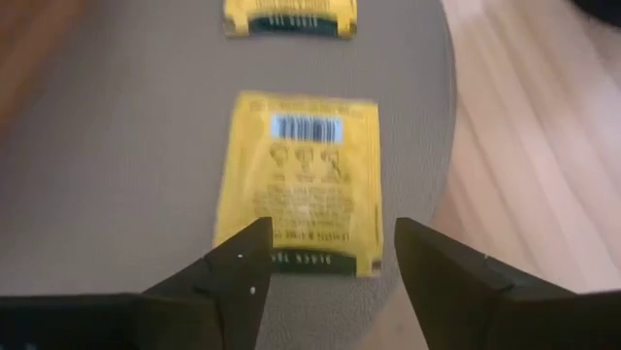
Input: how wide the yellow sachet @ x=301, y=179 is?
Output: 2.6 inches
Input: From where this photo was taken, how far away is the yellow sachet @ x=301, y=179?
Output: 5.0 inches
